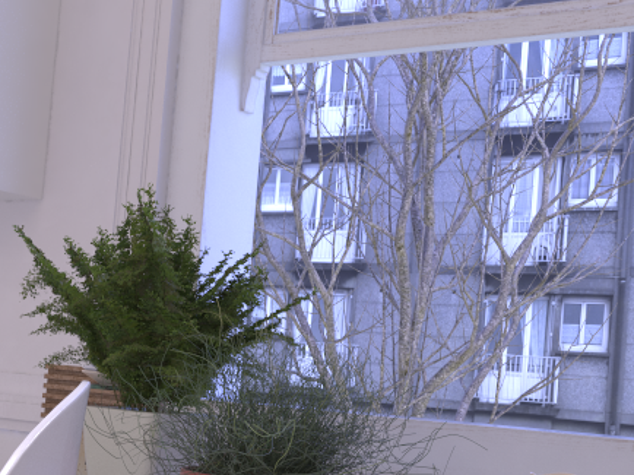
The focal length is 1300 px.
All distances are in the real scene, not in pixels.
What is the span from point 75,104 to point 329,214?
3.71 m

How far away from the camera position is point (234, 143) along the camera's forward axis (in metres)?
2.88

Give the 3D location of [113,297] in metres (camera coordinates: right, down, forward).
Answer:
(-0.32, 0.09, 2.01)

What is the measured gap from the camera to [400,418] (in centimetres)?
244

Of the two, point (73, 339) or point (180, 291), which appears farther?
point (73, 339)

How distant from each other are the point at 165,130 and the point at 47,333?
55cm

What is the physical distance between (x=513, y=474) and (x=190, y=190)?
0.97 meters

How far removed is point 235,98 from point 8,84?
20.7 inches

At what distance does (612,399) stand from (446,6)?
3395mm

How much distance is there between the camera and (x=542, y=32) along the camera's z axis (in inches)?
98.2

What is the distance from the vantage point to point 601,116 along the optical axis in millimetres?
5881

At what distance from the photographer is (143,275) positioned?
2014mm

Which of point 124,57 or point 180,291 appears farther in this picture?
point 124,57

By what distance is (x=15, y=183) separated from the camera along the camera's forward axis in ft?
9.72

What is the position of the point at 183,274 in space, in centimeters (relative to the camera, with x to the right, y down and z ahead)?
(-21, 6, 205)

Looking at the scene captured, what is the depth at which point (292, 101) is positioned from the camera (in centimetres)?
690

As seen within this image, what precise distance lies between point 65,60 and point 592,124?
11.1 feet

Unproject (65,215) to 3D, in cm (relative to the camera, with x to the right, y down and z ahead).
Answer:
(-58, -5, 298)

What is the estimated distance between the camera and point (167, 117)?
2862 millimetres

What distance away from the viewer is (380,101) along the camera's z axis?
6.58 metres
